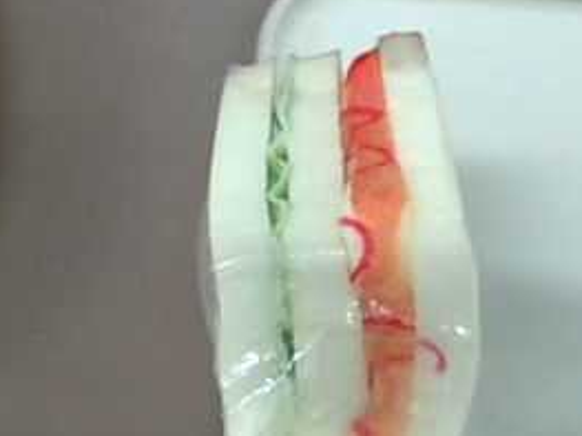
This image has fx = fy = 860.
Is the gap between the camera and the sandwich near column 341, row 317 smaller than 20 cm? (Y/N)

Y

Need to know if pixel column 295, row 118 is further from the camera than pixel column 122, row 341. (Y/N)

N

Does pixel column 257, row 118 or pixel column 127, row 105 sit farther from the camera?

pixel column 127, row 105

